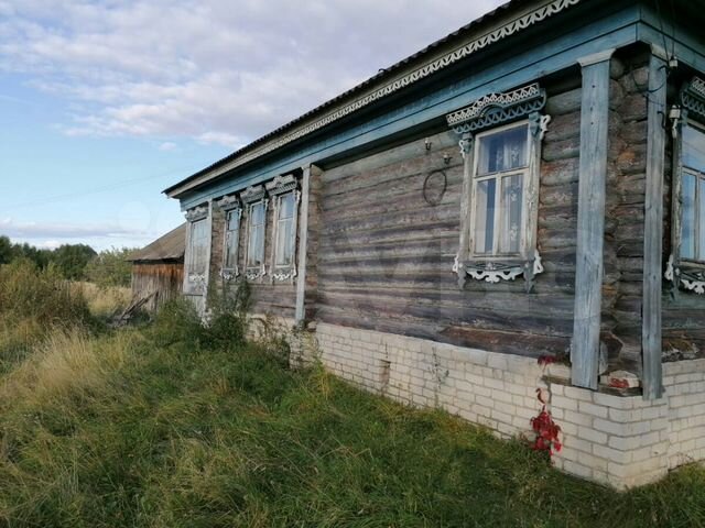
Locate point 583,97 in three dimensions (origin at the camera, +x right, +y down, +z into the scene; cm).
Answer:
(184, -133, 405)

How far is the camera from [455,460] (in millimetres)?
4090

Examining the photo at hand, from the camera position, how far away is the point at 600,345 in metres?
3.87

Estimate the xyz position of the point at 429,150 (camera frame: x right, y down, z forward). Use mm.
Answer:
(901, -1342, 6000)

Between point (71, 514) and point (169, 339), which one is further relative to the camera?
point (169, 339)

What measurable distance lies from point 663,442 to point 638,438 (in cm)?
36

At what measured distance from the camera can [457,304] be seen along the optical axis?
5.38 meters

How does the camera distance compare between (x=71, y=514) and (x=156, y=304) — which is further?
(x=156, y=304)

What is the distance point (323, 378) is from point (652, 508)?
4023 millimetres

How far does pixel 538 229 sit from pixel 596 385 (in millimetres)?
1422

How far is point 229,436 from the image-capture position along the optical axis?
449 centimetres

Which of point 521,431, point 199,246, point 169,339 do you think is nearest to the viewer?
point 521,431

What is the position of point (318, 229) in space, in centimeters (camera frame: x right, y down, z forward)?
(-54, -56, 817)

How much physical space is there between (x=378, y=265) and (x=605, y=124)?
3432 millimetres

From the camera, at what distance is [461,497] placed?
3.49 metres

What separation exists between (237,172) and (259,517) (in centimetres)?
886

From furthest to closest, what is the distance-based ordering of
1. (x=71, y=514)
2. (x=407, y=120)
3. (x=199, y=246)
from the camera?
(x=199, y=246) → (x=407, y=120) → (x=71, y=514)

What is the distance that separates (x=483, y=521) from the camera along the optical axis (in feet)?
10.5

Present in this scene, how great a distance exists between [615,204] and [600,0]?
1.56 m

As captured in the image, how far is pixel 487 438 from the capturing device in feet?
15.1

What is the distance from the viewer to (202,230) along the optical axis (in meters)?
13.2

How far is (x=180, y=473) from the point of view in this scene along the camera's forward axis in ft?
12.4

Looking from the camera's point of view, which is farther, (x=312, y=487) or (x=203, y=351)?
(x=203, y=351)
